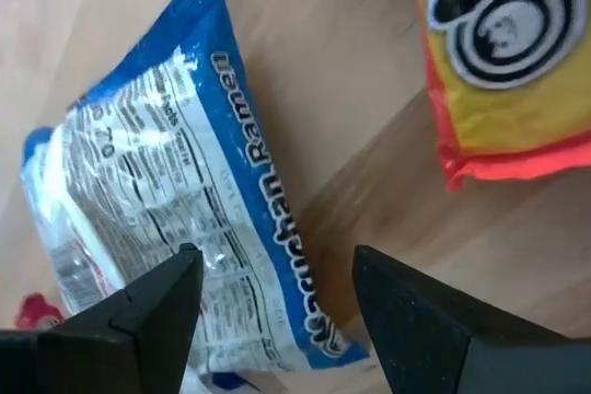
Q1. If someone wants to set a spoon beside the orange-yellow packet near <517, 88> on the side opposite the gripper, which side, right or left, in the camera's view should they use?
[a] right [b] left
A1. a

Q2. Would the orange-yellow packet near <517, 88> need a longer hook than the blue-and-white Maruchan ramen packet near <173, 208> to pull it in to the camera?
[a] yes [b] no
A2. b

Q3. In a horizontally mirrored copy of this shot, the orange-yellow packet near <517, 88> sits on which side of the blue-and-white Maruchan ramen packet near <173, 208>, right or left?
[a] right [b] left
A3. b

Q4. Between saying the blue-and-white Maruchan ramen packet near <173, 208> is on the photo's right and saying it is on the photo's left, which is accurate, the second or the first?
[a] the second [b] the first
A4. a

